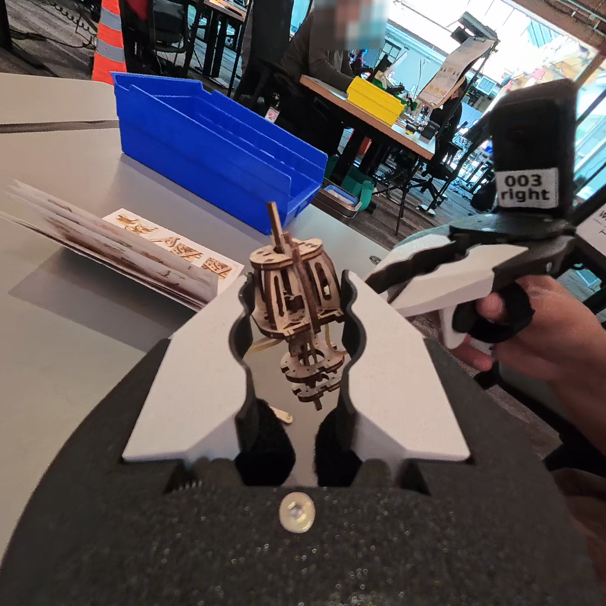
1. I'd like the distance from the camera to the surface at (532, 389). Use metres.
0.339 metres
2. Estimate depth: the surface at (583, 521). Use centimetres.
26.1 centimetres
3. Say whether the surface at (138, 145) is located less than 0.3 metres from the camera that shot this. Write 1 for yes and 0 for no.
0
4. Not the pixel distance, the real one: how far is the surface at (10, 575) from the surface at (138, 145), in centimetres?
53.2 centimetres
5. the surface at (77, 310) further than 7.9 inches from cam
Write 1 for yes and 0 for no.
1
